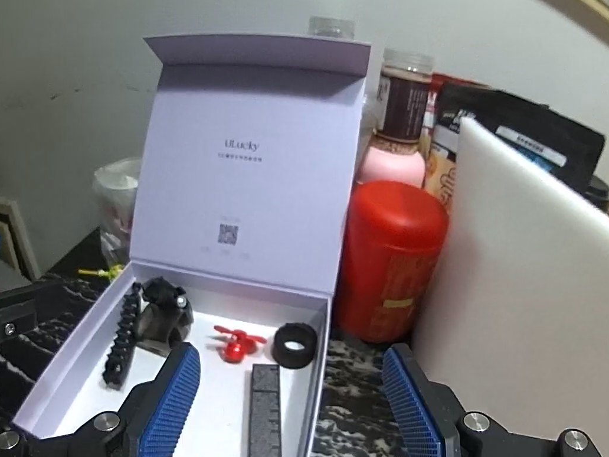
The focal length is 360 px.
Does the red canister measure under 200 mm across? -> Yep.
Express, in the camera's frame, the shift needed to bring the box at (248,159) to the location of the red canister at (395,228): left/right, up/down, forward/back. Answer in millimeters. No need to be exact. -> 132 mm to the right, 71 mm down, 44 mm back.
